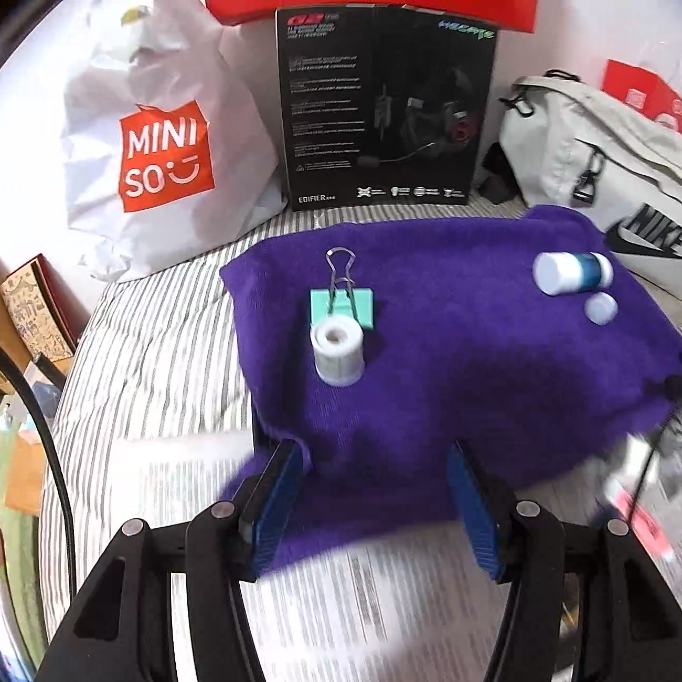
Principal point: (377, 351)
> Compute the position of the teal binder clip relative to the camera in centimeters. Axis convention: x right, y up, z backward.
-1.7, 4.1, -21.0
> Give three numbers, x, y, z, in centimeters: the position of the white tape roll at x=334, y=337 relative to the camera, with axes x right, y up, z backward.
-2.3, 1.5, -18.1
